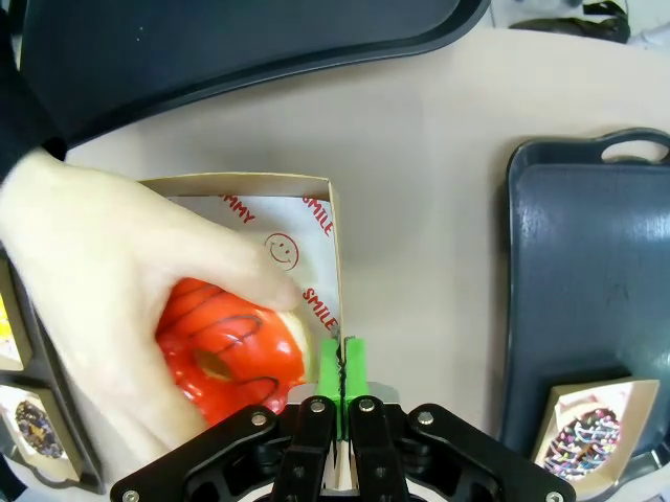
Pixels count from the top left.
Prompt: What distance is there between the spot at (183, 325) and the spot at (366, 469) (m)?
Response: 0.123 m

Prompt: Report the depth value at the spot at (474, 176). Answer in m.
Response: 0.287 m

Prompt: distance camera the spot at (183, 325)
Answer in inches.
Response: 6.7 in

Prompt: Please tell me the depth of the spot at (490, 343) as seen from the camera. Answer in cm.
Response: 31.5 cm

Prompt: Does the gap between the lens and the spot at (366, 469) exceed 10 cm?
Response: no

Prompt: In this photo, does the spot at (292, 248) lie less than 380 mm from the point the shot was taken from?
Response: yes

